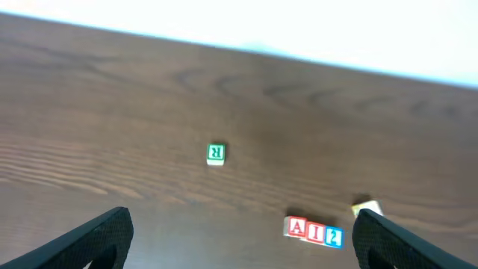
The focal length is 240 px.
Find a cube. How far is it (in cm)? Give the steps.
Location: (216, 149)
Edges: (216, 143), (216, 165)
Size in the image = 165 - 143 = 22 px
Actual size ≈ 3.8 cm
Depth = focal length * actual size / size in the image = 240 * 3.8 / 22 = 41.5 cm
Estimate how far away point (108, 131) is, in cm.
45.1
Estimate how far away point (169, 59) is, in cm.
52.7
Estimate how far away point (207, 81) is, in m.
0.515
